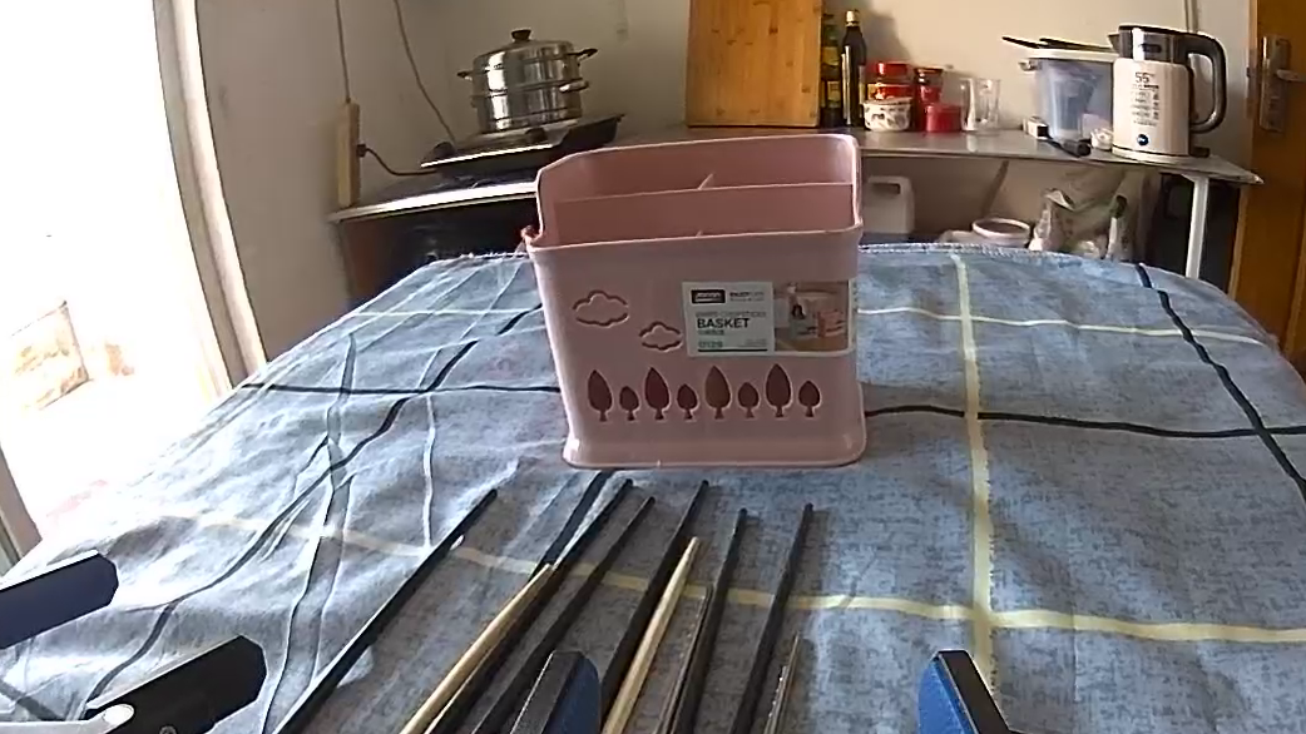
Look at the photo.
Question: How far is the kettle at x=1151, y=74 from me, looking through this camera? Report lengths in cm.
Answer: 101.9 cm from the camera.

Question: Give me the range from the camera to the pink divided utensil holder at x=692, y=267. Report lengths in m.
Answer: I'd estimate 0.316 m.

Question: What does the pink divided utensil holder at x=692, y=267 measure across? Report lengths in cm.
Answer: Something like 13.7 cm.

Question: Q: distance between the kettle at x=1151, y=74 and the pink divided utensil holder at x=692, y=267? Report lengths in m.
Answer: 1.133 m or so.

